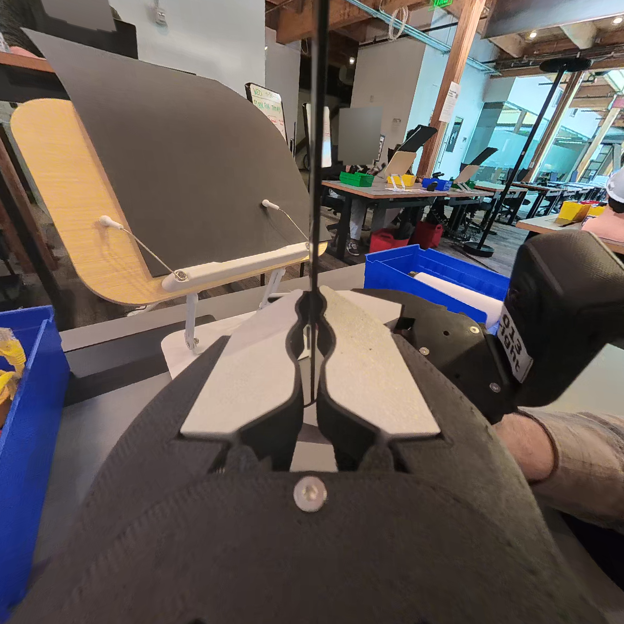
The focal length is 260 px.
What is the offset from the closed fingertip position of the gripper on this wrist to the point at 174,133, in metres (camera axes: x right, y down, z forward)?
(-0.184, -0.228, 0.207)

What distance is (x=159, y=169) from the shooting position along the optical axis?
0.315m

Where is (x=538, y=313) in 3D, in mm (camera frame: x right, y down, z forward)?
(98, 1, 114)

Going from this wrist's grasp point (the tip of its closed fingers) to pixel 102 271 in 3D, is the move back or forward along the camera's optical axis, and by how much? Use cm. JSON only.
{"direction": "forward", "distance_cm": 11.2}

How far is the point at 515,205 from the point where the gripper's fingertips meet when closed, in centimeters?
629.2

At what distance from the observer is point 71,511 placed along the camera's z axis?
245 mm

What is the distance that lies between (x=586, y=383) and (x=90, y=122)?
81.2 cm

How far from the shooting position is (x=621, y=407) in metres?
0.417

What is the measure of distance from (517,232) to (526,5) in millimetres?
3073

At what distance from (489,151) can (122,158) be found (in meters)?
3.849

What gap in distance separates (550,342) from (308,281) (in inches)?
23.47

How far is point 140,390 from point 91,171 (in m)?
0.270

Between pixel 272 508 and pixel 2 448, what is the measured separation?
0.884 feet

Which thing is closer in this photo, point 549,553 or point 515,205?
point 549,553

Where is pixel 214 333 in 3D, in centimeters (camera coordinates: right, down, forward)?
(-17.5, 3.9, 47.0)

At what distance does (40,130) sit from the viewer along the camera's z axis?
10.15 inches

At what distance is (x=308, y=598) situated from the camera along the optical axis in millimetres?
38

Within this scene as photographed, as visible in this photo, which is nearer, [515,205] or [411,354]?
[411,354]

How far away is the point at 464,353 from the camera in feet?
0.548

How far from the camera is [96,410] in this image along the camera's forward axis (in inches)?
13.03

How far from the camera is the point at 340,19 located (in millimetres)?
4598

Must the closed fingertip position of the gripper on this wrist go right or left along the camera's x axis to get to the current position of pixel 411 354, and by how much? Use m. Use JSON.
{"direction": "right", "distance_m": 0.032}

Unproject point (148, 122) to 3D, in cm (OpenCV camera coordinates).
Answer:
(-20.8, -24.1, 33.3)

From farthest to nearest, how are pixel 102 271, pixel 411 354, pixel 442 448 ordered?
pixel 102 271, pixel 411 354, pixel 442 448

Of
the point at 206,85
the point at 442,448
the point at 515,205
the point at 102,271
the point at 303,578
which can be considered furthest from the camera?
the point at 515,205

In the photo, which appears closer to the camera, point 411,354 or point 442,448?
point 442,448

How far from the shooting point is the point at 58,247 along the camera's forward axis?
2.410 metres
